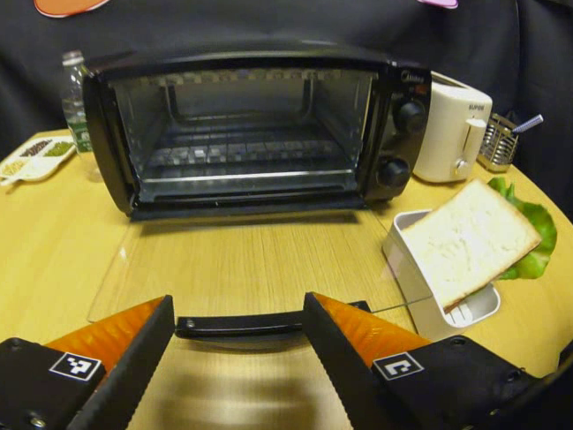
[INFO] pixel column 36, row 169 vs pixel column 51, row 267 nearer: pixel column 51, row 267
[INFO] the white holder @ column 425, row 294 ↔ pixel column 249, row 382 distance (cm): 16.1
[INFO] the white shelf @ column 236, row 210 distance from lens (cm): not in view
